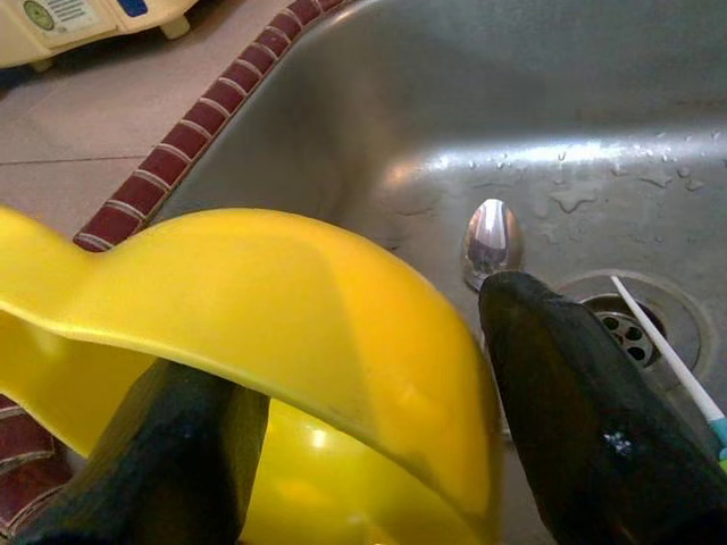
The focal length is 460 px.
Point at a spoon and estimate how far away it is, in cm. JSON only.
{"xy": [493, 239], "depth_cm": 29.0}
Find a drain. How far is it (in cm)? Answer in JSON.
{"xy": [629, 325], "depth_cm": 25.2}
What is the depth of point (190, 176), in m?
0.218
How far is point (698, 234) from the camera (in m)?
0.275
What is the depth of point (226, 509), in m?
0.064
